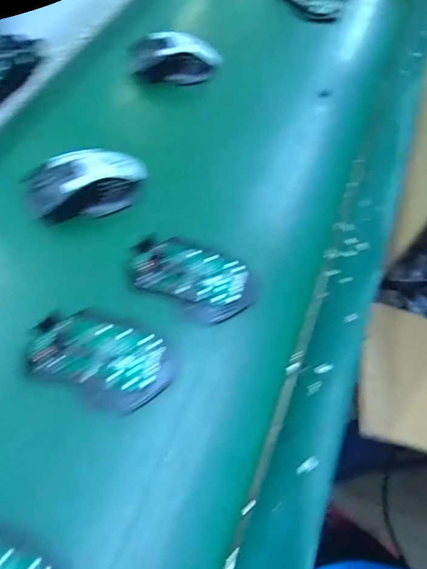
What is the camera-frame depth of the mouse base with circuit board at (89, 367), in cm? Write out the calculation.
Edge pixels: (33, 328), (169, 385)
Real span parallel to the image plane ≈ 12.1 cm
Span in the image = √((169 − 33)² + (385 − 328)²) = 147 px
Focal length ≈ 390 px
Depth = focal length × real span / span in the image = 390 × 12.1 / 147 = 32.1 cm
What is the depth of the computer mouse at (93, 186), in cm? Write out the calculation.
Edge pixels: (24, 193), (148, 174)
Real span parallel to the image plane ≈ 12.8 cm
Span in the image = √((148 − 24)² + (193 − 174)²) = 125 px
Depth = focal length × real span / span in the image = 390 × 12.8 / 125 = 39.9 cm
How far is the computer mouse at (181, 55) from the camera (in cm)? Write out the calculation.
Edge pixels: (130, 55), (222, 61)
Real span parallel to the image plane ≈ 12.0 cm
Span in the image = √((222 − 130)² + (61 − 55)²) = 92 px
Depth = focal length × real span / span in the image = 390 × 12.0 / 92 = 50.9 cm
